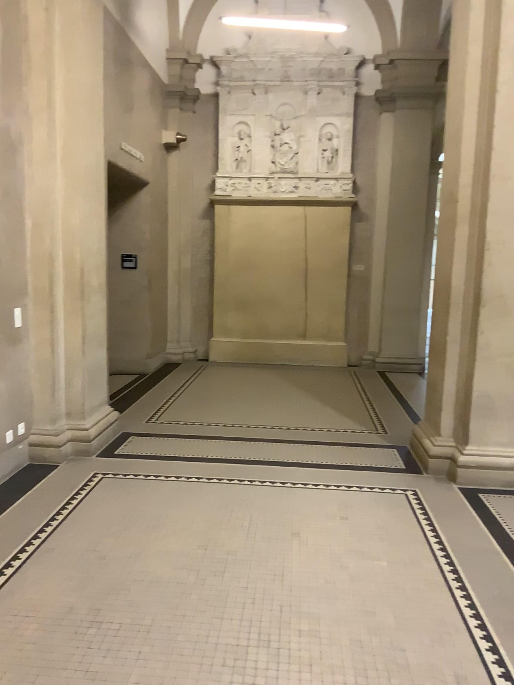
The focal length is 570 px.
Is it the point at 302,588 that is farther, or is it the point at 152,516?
the point at 152,516

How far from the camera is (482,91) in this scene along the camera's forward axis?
4.05 meters

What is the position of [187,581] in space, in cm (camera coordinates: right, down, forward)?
(-35, 124, 288)

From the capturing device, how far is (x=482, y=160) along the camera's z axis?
163 inches

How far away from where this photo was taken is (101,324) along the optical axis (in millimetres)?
4848

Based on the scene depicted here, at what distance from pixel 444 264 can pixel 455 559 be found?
86.0 inches

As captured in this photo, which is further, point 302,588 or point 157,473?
point 157,473

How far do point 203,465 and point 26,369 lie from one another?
62.4 inches

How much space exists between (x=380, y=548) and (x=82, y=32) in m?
4.39

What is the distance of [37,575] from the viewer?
9.43 ft

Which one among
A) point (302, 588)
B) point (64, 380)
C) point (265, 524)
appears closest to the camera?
point (302, 588)

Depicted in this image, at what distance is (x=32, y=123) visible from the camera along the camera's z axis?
4203 mm

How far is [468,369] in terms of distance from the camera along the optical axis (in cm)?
430

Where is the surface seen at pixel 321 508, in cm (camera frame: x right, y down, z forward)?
(43, 115, 378)

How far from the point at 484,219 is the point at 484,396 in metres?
1.31

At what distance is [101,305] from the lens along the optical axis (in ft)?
15.8

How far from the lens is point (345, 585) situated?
113 inches

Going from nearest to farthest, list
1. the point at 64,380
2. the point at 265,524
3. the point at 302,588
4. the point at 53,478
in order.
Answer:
the point at 302,588
the point at 265,524
the point at 53,478
the point at 64,380

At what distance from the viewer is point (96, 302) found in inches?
188

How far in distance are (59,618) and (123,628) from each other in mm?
307

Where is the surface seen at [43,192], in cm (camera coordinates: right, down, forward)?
(-163, -109, 435)

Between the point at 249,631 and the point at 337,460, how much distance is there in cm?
234

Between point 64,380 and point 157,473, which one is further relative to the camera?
point 64,380
